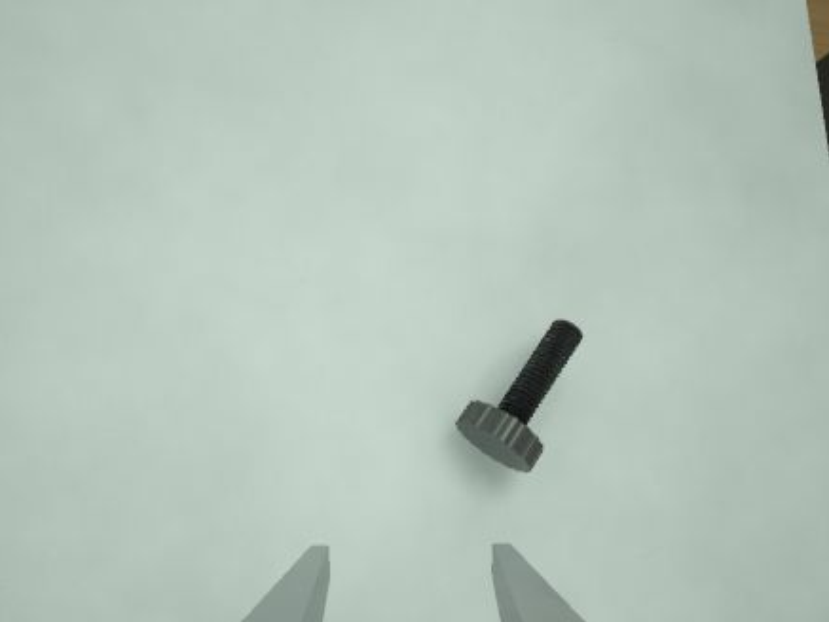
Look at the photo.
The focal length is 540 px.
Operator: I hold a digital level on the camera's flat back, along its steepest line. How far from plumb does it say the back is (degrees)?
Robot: 69
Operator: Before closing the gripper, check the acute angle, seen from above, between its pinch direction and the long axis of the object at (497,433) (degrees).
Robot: 53
